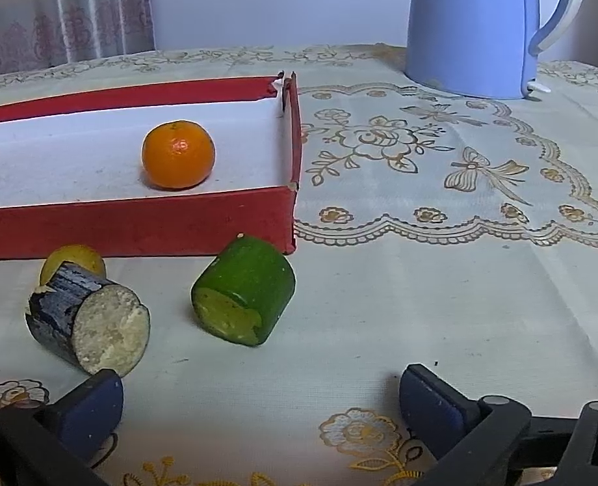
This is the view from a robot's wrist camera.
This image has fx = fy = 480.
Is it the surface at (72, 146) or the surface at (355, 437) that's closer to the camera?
surface at (355, 437)
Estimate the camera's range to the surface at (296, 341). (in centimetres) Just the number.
17.8
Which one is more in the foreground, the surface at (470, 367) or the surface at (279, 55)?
surface at (470, 367)
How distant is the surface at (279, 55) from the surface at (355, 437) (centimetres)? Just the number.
55.0
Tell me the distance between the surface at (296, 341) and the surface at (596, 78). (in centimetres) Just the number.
68.2
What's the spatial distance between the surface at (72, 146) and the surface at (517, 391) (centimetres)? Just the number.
33.4
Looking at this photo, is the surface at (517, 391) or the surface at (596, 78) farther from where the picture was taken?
surface at (596, 78)
